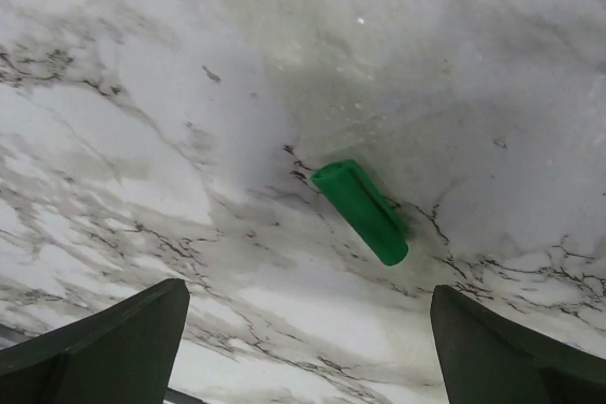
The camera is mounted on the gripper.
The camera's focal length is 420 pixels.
The off-center distance of the green marker cap @ (342,182) from the gripper centerline is 1.3 cm right.
The fingertips would draw even with the green marker cap @ (342,182) after a forward move of 1.8 cm.
